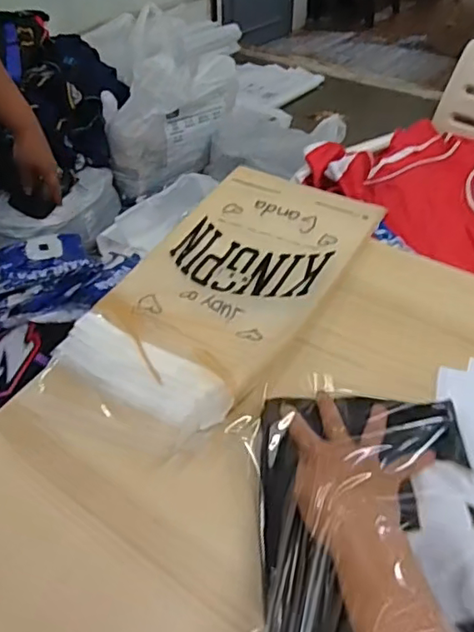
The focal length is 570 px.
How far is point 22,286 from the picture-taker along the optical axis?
1.591 metres

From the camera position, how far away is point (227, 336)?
23.45 inches

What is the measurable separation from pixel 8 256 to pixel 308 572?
4.886 feet

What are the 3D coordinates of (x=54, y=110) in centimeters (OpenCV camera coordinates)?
(-57.8, -65.2, 174.5)

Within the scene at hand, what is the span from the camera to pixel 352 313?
2.150 ft

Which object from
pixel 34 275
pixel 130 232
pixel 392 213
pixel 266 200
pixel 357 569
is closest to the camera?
pixel 357 569

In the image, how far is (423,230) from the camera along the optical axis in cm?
92.6

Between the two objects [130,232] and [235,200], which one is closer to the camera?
[235,200]

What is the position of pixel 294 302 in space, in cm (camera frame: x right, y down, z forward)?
(6.4, -1.6, 64.5)

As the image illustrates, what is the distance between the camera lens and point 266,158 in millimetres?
1901

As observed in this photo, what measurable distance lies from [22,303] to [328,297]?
1.157 meters

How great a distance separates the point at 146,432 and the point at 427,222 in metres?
0.607

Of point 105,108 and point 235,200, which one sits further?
point 105,108

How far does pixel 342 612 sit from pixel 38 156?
86.5 centimetres

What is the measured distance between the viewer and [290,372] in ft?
1.946

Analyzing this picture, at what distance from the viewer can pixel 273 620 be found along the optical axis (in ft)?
1.319

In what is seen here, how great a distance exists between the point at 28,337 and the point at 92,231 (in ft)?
3.130

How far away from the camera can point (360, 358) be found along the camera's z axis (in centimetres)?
62.1

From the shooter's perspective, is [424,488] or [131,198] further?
[131,198]

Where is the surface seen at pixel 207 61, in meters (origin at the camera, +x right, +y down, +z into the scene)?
(-0.100, -0.878, 1.913)

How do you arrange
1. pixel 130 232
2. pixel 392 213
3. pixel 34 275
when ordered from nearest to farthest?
pixel 392 213 < pixel 34 275 < pixel 130 232

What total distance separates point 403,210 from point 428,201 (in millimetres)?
44

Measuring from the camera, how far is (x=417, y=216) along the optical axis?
94.9cm
